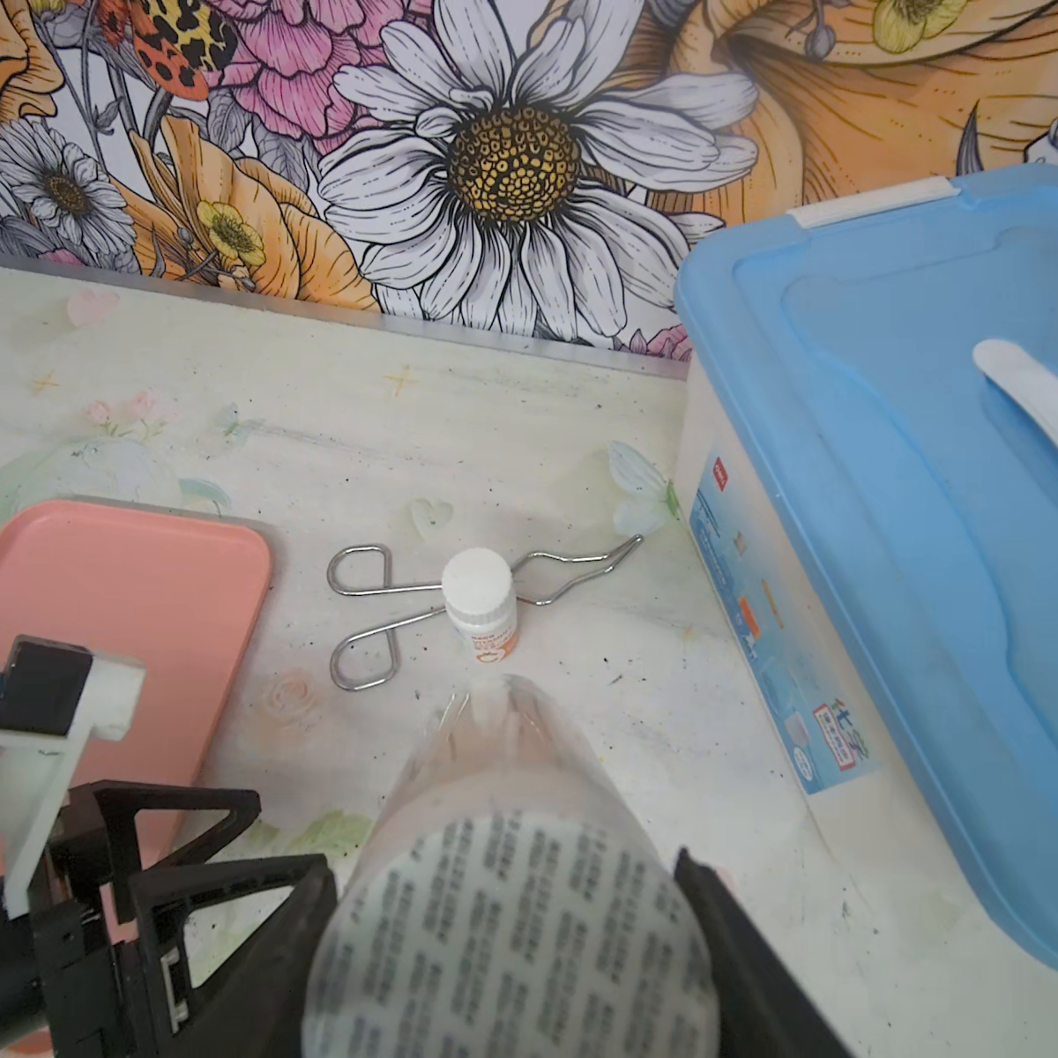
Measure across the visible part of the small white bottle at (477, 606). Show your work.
Physical span ≈ 4.0 cm
Opposite edges: (448, 613), (514, 598)
Span in the image = √((514 - 448)² + (613 - 598)²) = 68 px
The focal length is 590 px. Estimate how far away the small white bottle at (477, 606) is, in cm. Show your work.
Depth = focal length · physical span / span in the image = 590 · 4.0 / 68 = 34.7 cm
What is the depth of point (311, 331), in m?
0.572
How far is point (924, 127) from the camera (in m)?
0.371
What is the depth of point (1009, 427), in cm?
26.3
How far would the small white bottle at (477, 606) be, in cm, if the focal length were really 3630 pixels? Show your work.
Depth = focal length · physical span / span in the image = 3630 · 4.0 / 68 = 213.5 cm
